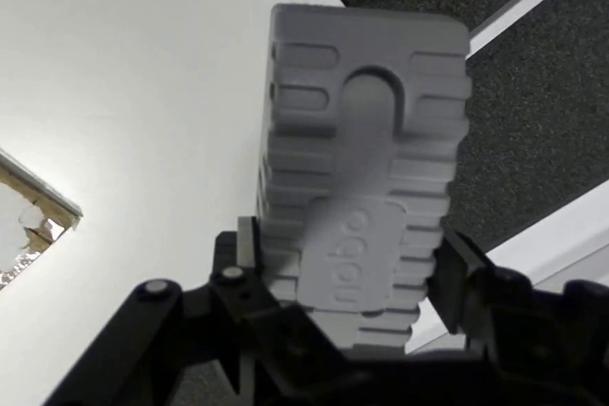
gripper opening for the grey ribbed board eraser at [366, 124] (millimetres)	53
